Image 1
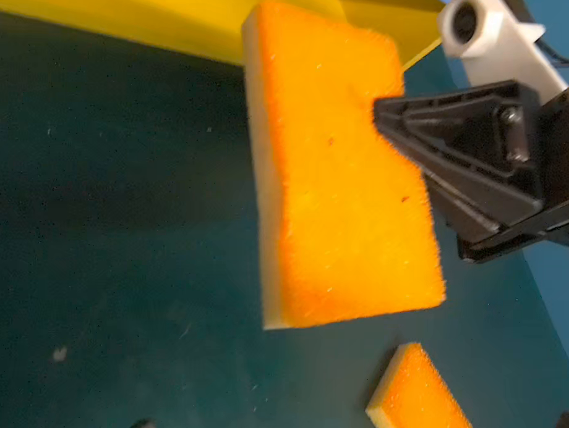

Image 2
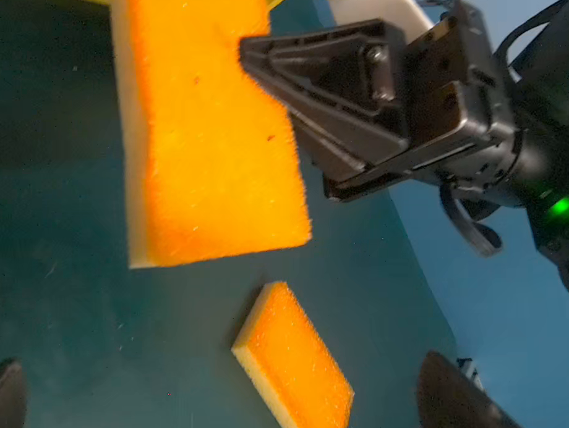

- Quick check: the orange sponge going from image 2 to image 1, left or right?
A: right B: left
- A
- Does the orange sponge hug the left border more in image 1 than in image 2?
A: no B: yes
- A
